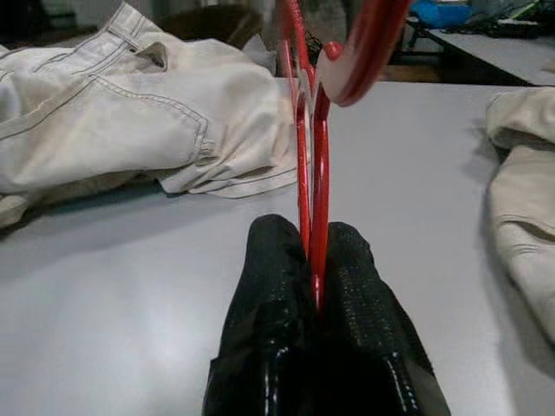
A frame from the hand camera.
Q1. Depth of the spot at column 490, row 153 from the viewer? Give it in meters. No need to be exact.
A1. 0.42 m

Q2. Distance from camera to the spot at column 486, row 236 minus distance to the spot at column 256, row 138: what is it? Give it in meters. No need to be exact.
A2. -0.05 m

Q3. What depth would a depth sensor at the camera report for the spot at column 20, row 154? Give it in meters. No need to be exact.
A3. 0.25 m

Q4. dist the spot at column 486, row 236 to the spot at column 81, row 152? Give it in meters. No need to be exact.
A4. 0.33 m

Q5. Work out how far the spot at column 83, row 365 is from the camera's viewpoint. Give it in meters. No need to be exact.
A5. 0.19 m

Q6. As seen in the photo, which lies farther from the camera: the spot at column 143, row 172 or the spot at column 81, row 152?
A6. the spot at column 143, row 172

